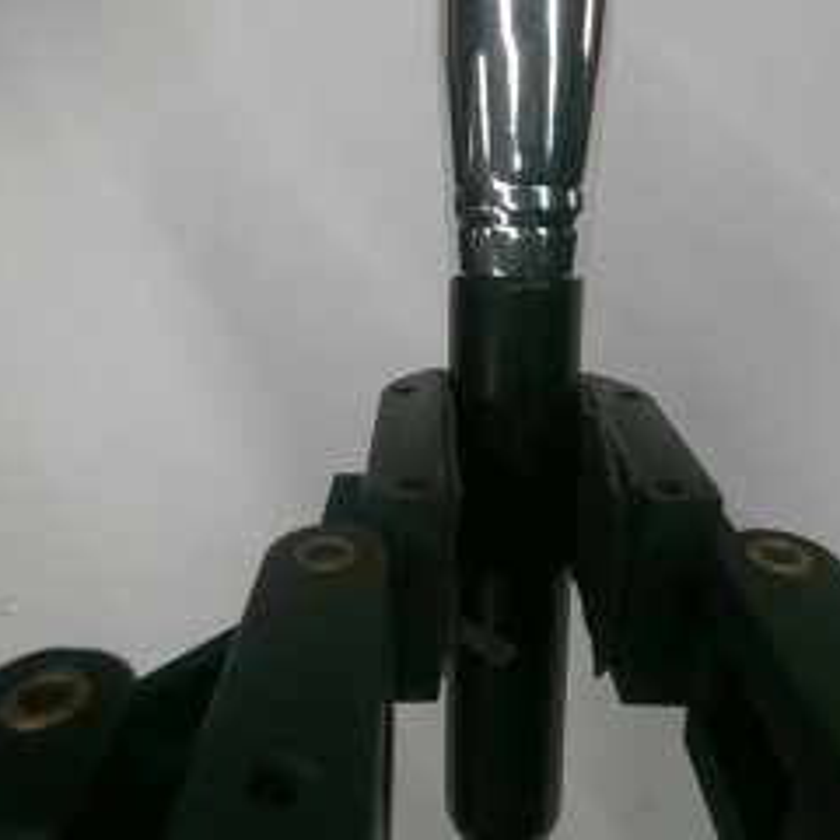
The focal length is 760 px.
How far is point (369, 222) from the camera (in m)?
0.20
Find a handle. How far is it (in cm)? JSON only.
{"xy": [512, 526], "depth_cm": 8.4}
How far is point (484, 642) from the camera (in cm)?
8.8
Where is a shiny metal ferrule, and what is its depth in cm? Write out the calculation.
Position in the image: (519, 120)
Edge pixels: (453, 138), (586, 138)
Span in the image = 586 - 453 = 133 px
True span ≈ 1.3 cm
Depth = focal length * true span / span in the image = 760 * 1.3 / 133 = 7.4 cm
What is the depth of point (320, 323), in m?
0.19
